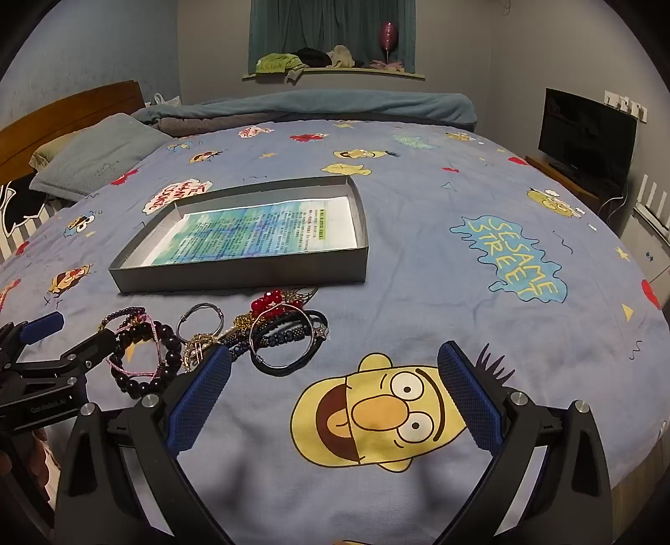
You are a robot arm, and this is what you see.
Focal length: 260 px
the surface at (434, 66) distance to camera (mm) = 1606
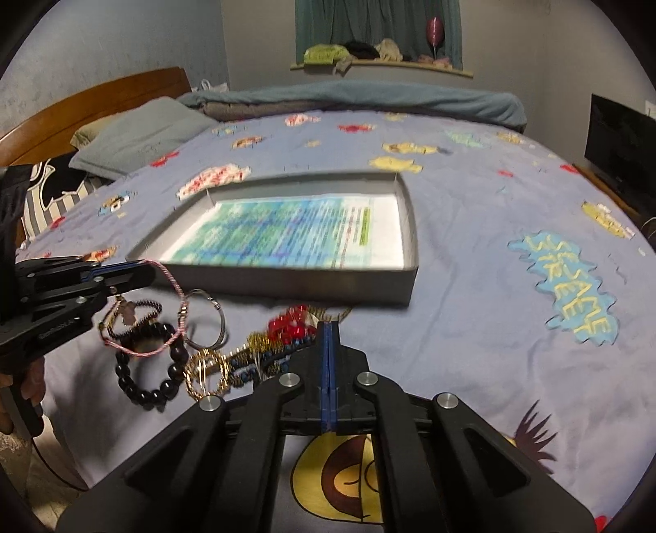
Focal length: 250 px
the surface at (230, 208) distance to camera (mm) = 350
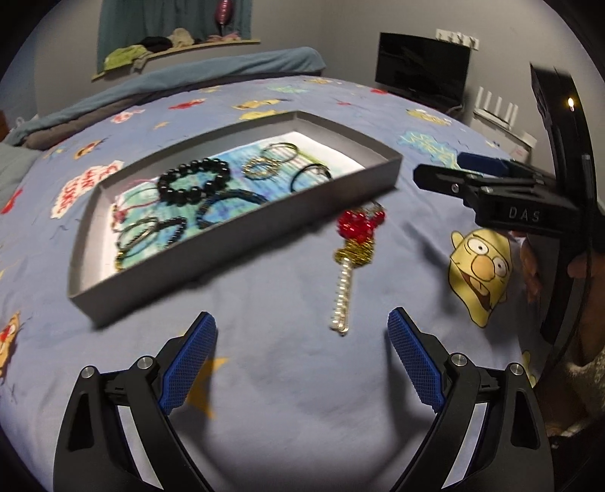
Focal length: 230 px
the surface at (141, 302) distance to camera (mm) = 125
